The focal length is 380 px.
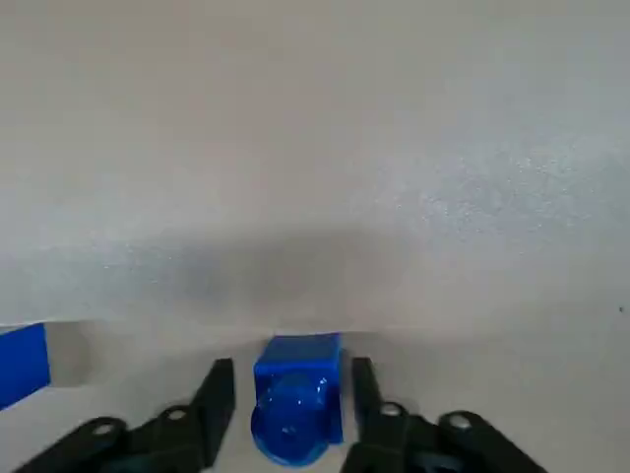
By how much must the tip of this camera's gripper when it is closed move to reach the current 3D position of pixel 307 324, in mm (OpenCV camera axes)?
(5, -15, 18)

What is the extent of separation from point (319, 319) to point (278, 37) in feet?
0.424

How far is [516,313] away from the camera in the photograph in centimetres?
16.6

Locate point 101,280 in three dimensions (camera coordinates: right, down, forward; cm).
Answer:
(-10.3, 2.0, 18.3)

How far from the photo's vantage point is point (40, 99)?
18.3 centimetres

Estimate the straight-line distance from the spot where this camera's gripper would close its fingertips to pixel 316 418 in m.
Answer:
0.030

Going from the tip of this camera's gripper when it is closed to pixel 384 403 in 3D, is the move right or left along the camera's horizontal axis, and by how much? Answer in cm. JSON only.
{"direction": "right", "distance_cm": 2.8}

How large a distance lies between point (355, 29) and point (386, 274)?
0.110 meters

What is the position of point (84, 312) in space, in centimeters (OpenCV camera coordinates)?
(-11.3, 3.6, 18.4)

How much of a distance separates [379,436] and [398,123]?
0.414 feet

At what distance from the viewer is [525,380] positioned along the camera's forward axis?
0.544 feet

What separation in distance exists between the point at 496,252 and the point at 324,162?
8.6 centimetres

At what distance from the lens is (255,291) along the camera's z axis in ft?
0.577

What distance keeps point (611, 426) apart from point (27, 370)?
0.861 feet

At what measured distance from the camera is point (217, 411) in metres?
0.122

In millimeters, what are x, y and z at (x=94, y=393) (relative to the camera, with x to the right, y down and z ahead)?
(-108, 76, 184)

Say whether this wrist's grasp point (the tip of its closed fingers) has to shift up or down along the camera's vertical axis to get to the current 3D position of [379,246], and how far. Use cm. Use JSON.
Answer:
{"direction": "up", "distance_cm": 5.1}

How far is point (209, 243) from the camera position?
17.7cm

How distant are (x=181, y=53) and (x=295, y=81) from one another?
56mm

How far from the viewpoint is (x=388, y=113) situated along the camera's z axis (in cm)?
16.8

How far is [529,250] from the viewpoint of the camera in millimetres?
165

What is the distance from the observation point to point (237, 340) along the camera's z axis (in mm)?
177
